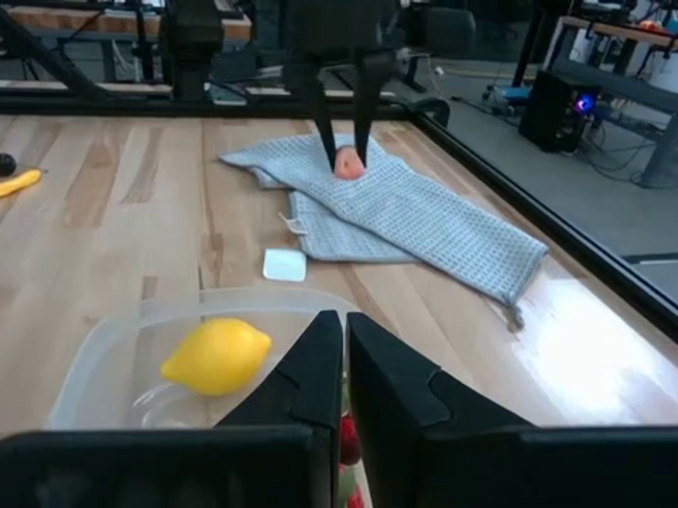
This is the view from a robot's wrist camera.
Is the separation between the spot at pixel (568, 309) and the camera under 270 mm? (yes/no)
No.
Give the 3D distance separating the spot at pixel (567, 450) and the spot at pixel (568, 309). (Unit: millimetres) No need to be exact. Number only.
404
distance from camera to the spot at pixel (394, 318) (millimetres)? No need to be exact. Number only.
361
